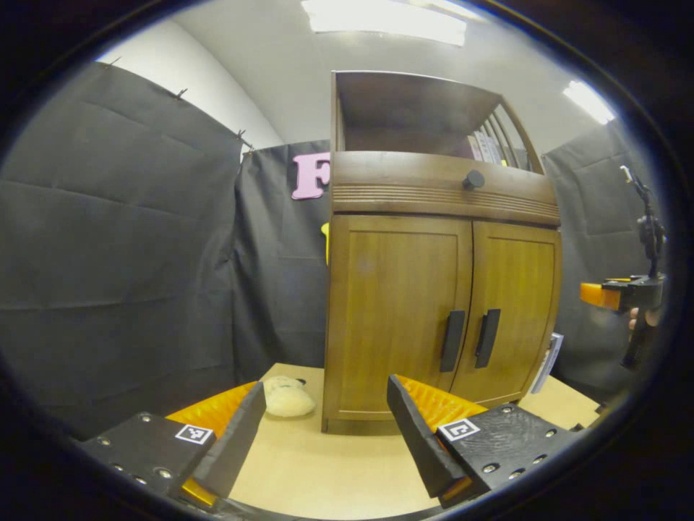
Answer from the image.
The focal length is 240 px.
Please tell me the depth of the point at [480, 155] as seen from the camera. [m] about 0.641 m
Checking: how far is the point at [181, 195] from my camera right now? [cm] about 78.2 cm
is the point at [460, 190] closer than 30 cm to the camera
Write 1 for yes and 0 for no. 0
